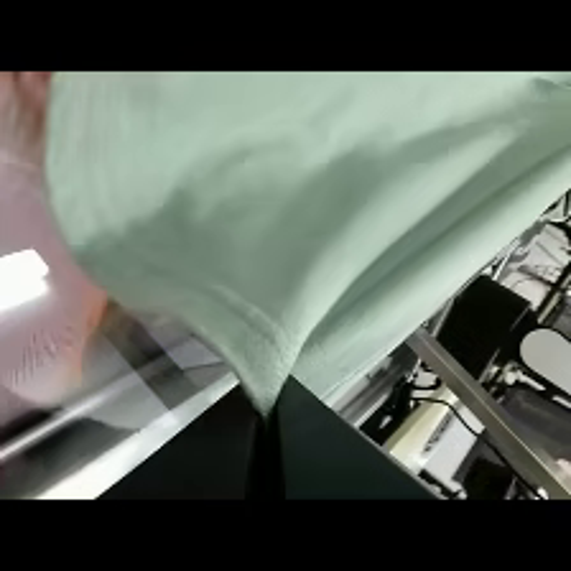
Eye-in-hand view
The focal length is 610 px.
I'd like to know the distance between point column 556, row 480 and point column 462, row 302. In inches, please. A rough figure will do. Close to 11 inches.
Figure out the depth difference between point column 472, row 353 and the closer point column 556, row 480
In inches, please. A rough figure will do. by 9 inches
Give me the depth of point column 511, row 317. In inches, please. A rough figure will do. Somewhere near 29 inches.
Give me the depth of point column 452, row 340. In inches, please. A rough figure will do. Approximately 30 inches.
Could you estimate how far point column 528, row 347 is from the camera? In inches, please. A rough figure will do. Its depth is about 28 inches.
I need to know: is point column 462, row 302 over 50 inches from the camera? no
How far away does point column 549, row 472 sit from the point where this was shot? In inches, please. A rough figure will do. Depth: 21 inches.
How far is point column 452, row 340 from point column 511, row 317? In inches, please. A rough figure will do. I get 3 inches.
